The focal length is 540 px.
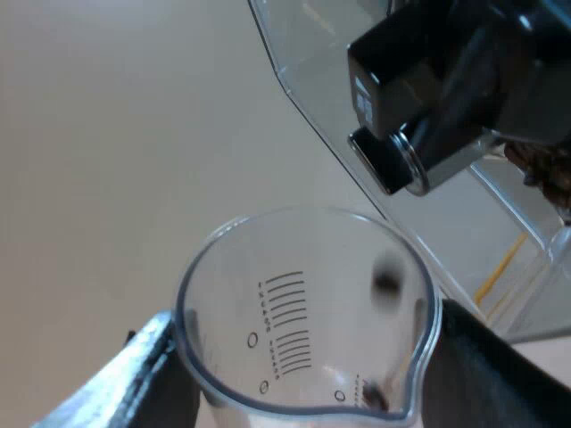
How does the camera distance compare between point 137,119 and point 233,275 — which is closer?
point 233,275

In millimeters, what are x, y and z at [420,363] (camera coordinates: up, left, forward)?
(-28, -26, 112)

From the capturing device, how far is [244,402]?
0.291ft

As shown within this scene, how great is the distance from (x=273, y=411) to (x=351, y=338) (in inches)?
2.64

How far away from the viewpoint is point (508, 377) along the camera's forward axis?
8.4 centimetres

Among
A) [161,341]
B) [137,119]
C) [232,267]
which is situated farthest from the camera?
[137,119]

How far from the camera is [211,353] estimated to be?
0.410 feet

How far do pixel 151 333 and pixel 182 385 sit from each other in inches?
0.45

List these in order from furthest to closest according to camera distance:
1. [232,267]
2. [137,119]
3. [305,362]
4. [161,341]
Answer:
1. [137,119]
2. [305,362]
3. [232,267]
4. [161,341]

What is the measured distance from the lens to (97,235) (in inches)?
25.51

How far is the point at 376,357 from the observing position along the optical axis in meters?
0.144

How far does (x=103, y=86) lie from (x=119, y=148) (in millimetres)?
79

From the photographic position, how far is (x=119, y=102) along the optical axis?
0.676 meters

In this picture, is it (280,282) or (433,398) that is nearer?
(433,398)

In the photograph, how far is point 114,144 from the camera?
2.189 ft

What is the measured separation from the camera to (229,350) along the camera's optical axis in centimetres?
13.7

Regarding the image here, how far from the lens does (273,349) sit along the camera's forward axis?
15.3 centimetres

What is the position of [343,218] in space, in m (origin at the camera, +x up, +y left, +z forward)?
(0.002, -0.012, 0.124)

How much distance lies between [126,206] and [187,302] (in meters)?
0.581

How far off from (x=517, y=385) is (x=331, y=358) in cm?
8.4

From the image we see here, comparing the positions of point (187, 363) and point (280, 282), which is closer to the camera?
point (187, 363)

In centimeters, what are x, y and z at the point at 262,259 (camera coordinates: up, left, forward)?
(-0.8, 0.7, 13.2)

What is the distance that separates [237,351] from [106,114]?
0.596 m
